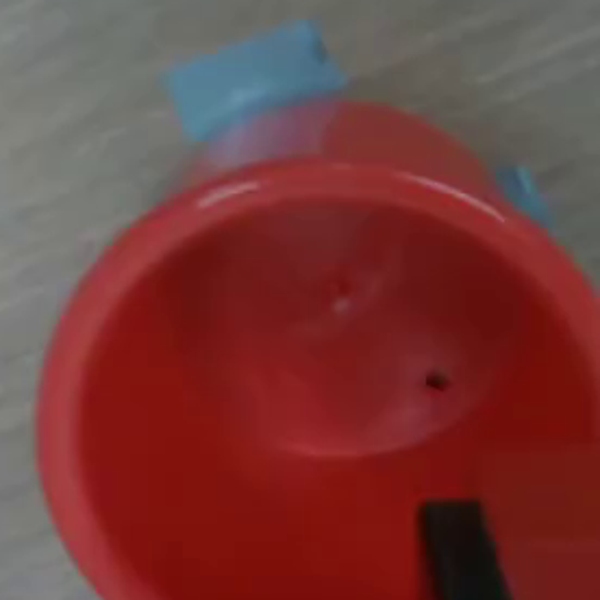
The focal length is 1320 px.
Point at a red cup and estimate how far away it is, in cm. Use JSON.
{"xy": [294, 361], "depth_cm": 28.1}
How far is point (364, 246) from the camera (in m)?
0.27
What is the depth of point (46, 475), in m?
0.21
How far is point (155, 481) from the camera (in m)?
0.24
